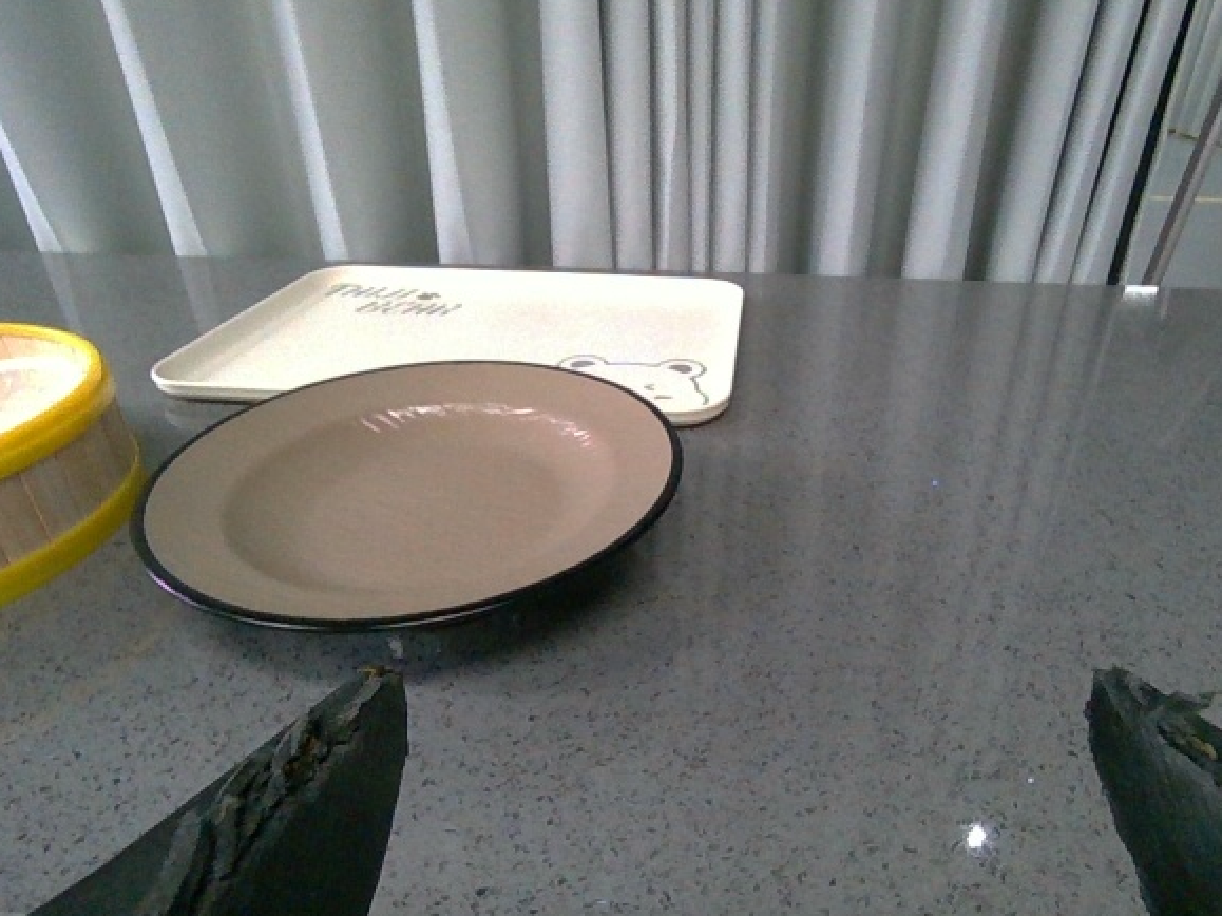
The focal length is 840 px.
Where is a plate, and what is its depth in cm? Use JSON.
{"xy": [410, 492], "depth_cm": 39.4}
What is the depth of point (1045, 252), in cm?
76.5
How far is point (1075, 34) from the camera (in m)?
0.66
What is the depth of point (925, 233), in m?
0.77
